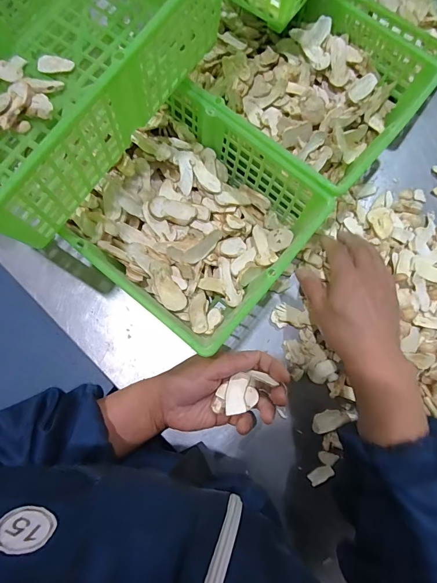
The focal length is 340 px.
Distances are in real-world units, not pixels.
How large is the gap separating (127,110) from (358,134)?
0.291 m

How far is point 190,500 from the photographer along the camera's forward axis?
0.230 m

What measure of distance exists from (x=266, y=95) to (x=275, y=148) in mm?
90

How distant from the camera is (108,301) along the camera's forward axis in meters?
0.428

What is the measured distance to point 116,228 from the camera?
376 millimetres

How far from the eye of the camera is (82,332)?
16.51 inches

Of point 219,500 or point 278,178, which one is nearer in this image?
point 219,500

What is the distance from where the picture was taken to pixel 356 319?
0.319 m

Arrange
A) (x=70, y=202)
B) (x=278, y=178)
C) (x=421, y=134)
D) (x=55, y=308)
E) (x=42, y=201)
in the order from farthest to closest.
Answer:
(x=421, y=134), (x=55, y=308), (x=278, y=178), (x=70, y=202), (x=42, y=201)

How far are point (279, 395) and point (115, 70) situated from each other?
0.331 meters

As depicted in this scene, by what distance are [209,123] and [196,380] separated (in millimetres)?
285

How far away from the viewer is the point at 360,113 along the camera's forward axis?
407 millimetres

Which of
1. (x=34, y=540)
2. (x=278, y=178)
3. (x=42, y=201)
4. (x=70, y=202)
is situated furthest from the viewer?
(x=278, y=178)

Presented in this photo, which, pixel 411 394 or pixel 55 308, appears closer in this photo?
pixel 411 394

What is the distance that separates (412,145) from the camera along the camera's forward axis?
1.607 ft

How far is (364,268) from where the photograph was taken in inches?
13.90

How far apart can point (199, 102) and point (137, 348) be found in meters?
0.296

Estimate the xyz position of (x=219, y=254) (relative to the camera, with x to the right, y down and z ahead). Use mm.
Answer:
(1, -45, 408)

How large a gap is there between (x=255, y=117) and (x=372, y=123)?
17.1 centimetres

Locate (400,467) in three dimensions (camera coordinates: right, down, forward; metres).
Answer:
(0.141, 0.136, 0.260)

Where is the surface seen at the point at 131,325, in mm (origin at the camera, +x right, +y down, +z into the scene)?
(-110, 43, 424)

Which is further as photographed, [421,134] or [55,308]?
[421,134]

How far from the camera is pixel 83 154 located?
291mm
